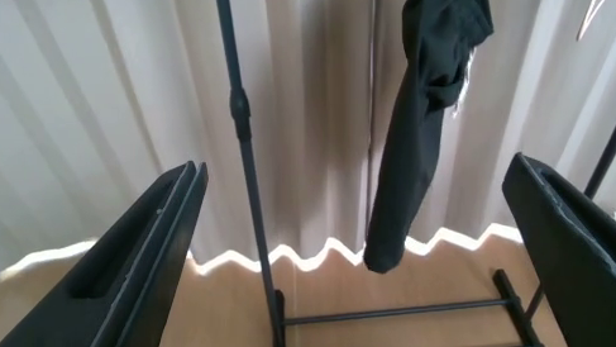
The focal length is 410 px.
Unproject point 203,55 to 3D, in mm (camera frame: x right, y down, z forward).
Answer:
(-267, -302, 1082)

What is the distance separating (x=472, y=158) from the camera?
1.34 metres

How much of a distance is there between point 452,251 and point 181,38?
3.782 feet

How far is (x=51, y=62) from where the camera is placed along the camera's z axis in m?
1.09

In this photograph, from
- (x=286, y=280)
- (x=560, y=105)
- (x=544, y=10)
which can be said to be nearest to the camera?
(x=544, y=10)

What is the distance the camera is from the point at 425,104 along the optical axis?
610mm

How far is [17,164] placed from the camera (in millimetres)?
1289

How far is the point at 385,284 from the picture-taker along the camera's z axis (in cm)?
141.8

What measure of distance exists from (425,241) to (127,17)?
3.892 feet

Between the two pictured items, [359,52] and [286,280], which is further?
[286,280]

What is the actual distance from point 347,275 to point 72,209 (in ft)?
3.16

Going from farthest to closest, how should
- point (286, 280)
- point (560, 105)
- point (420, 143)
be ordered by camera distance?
point (286, 280), point (560, 105), point (420, 143)

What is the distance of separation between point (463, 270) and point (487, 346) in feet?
0.95

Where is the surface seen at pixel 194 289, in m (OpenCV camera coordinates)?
(-0.399, 0.408, 1.458)

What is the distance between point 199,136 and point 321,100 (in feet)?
1.24

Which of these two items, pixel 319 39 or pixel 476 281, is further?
pixel 476 281

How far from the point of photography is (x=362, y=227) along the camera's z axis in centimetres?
141.7

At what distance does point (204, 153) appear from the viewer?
4.163ft

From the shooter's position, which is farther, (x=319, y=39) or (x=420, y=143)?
(x=319, y=39)

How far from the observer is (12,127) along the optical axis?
1207 millimetres

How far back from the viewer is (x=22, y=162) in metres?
1.28

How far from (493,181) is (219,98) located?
913 mm

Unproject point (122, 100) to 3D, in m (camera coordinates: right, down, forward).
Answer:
(-0.506, -0.198, 1.157)
